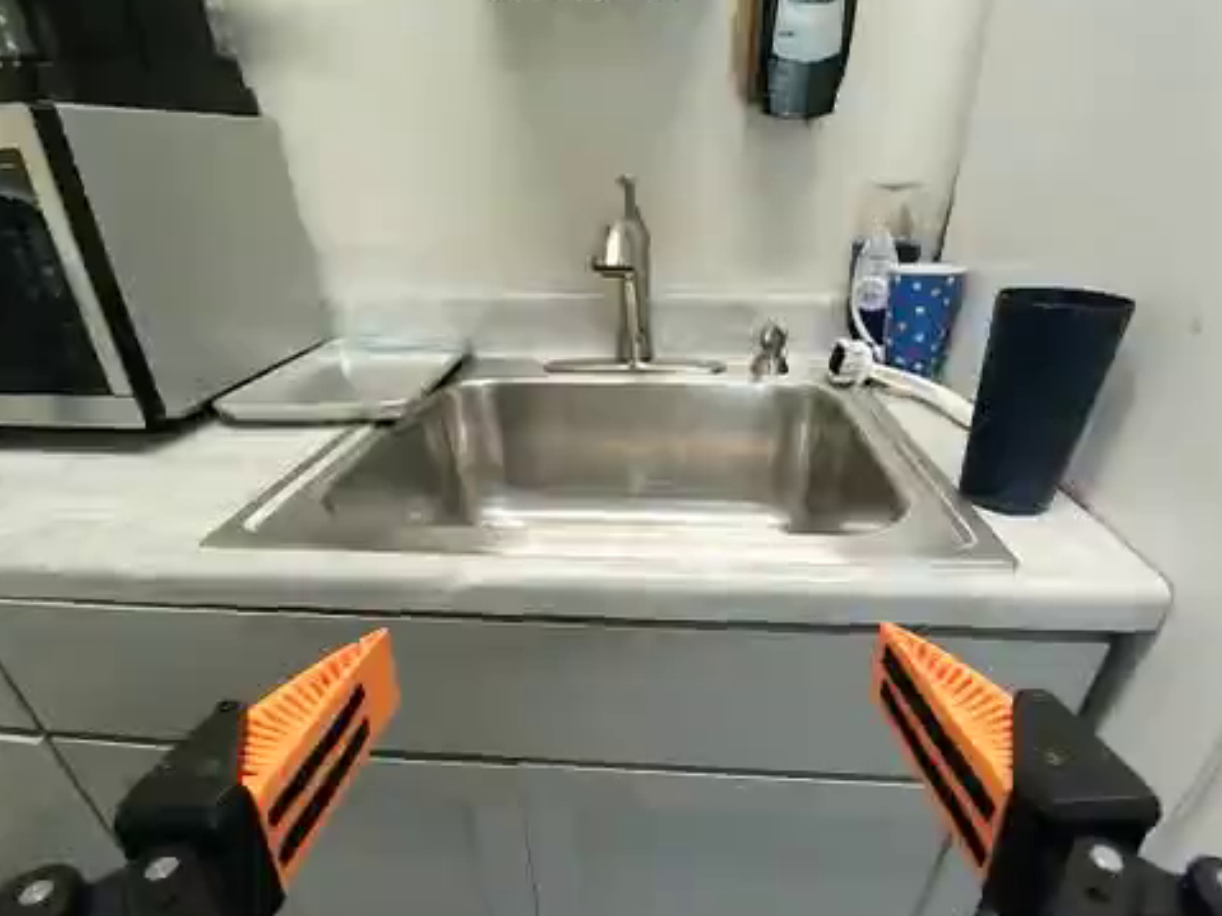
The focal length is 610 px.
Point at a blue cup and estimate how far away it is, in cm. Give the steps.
Position in the image: (924, 289)
Opposite edges: (886, 314), (952, 321)
Apparent size = √((952 − 886)² + (321 − 314)²) = 66 px
Real size ≈ 8.0 cm
Depth = focal length × real size ÷ apparent size = 610 × 8.0 ÷ 66 = 73.9 cm
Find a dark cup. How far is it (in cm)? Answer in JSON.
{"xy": [1054, 338], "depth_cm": 42.9}
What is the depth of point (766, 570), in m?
0.443
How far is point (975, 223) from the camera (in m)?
0.727
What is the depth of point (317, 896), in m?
0.674
